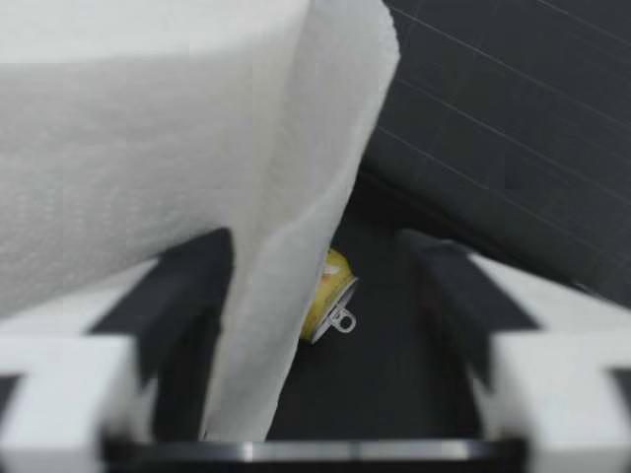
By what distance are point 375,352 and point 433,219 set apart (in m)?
0.158

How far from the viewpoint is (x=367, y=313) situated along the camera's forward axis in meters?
0.452

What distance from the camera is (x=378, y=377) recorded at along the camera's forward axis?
1.355ft

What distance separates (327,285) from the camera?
1.304 ft

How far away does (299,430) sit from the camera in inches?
14.65

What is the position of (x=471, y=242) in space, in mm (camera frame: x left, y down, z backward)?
(-133, -2, -526)

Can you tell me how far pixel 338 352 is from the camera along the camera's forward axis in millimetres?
421

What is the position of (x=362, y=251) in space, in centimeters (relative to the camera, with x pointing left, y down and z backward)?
(-3.9, 0.5, -49.7)

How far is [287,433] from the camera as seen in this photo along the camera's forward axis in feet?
1.210

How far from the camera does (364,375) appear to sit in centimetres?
41.2

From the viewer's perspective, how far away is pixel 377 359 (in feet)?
1.392

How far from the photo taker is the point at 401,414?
396mm

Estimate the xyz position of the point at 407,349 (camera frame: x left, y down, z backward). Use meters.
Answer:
(-0.066, 0.072, -0.436)
